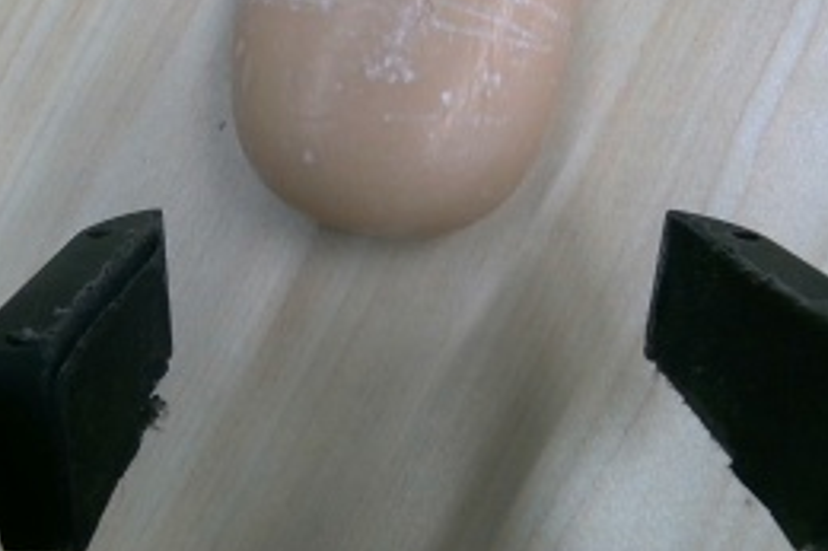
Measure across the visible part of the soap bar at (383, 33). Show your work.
Actual span ≈ 5.5 cm
Edges: (237, 33), (568, 33)
Span in the image = 568 - 237 = 331 px
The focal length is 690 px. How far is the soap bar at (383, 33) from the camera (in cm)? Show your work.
Distance = focal length * actual span / span in the image = 690 * 5.5 / 331 = 11.5 cm
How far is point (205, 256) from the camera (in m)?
0.135
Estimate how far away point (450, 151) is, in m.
0.109
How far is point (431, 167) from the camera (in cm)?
10.9
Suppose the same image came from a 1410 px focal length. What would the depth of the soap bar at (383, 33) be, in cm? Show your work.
Distance = focal length * actual span / span in the image = 1410 * 5.5 / 331 = 23.4 cm
